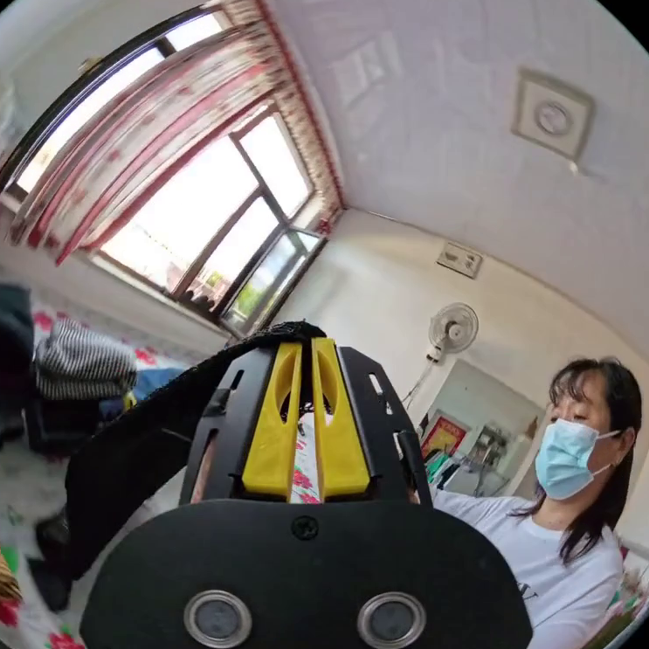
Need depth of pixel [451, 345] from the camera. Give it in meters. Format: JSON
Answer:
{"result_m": 2.631}
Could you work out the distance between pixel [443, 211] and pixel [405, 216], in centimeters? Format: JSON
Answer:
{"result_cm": 59.8}
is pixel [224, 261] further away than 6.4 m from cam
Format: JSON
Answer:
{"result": false}
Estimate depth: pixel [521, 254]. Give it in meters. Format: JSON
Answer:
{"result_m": 2.494}
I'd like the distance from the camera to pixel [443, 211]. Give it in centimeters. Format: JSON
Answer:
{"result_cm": 275.6}
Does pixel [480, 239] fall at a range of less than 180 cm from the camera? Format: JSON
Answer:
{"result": false}
